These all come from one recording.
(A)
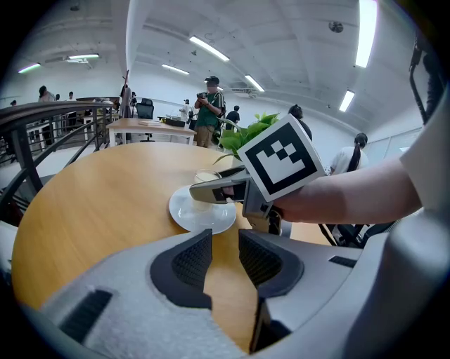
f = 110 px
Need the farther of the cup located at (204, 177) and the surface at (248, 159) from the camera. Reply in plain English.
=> Of the cup located at (204, 177) and the surface at (248, 159), the camera is farther from the cup located at (204, 177).
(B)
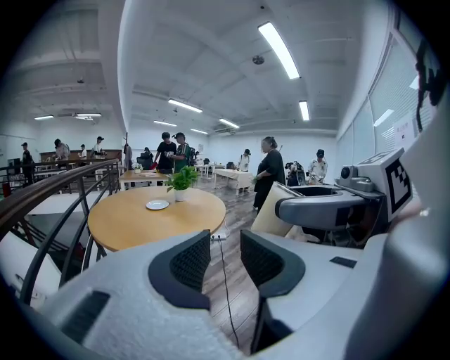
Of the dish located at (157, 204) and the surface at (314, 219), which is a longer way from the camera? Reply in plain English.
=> When the dish located at (157, 204) and the surface at (314, 219) are compared by camera distance, the farther is the dish located at (157, 204).
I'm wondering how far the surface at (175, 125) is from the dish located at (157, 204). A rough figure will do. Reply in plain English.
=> As the crow flies, the dish located at (157, 204) to the surface at (175, 125) is 6.02 m.
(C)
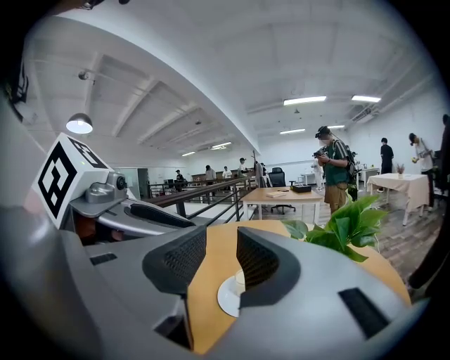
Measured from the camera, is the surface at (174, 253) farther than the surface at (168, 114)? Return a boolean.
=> false
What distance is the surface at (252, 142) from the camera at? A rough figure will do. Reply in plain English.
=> Seen from the camera, the surface at (252, 142) lies at a depth of 3.87 m.
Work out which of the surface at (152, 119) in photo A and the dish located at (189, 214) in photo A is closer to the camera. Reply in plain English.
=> Between the surface at (152, 119) in photo A and the dish located at (189, 214) in photo A, the one closer to the camera is the dish located at (189, 214) in photo A.
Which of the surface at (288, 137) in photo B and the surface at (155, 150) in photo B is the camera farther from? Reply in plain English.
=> Ranking the surface at (288, 137) in photo B and the surface at (155, 150) in photo B by depth, the farther comes out as the surface at (155, 150) in photo B.
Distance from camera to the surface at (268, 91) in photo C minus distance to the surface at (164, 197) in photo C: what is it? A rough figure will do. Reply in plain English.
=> Taking the surface at (164, 197) in photo C as the reference, the surface at (268, 91) in photo C is farther away by 1.96 m.
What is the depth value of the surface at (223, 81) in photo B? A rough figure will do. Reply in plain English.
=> Along the camera's viewing axis, the surface at (223, 81) in photo B is 2.72 m out.
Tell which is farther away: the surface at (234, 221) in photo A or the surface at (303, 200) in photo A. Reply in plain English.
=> Of the surface at (234, 221) in photo A and the surface at (303, 200) in photo A, the more distant from the viewpoint is the surface at (234, 221) in photo A.
